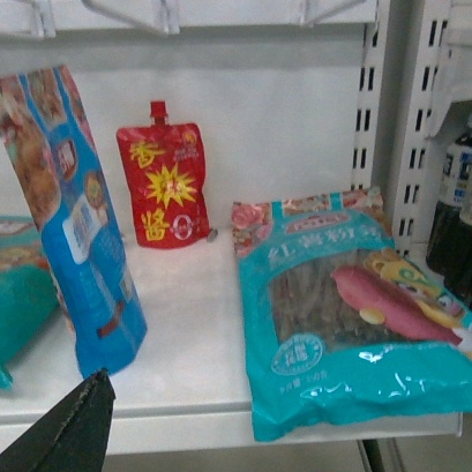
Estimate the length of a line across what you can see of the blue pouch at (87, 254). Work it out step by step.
Actual size ≈ 22.3 cm
Edges: (23, 73), (126, 364)
Size in the image = √((126 - 23)² + (364 - 73)²) = 309 px
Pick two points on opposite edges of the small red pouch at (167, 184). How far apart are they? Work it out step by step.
Actual size ≈ 17.4 cm
Edges: (151, 102), (180, 245)
Size in the image = √((180 - 151)² + (245 - 102)²) = 146 px
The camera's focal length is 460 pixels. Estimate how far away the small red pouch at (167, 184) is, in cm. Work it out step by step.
Distance from the camera = focal length × actual size / size in the image = 460 × 17.4 / 146 = 54.8 cm
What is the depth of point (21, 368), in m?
0.388
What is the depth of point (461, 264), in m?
0.556
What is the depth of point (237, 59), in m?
0.540
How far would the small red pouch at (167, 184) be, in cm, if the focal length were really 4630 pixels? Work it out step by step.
Distance from the camera = focal length × actual size / size in the image = 4630 × 17.4 / 146 = 551.8 cm
